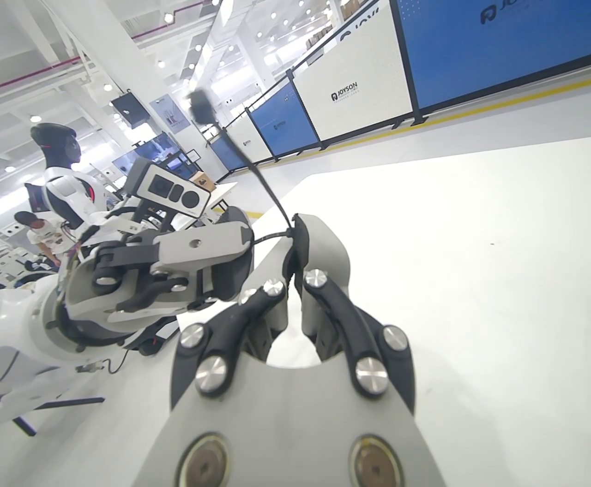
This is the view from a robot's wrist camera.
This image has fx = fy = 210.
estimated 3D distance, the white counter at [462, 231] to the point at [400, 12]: 8.5 ft
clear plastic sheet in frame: nope
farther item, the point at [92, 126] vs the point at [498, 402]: the point at [92, 126]
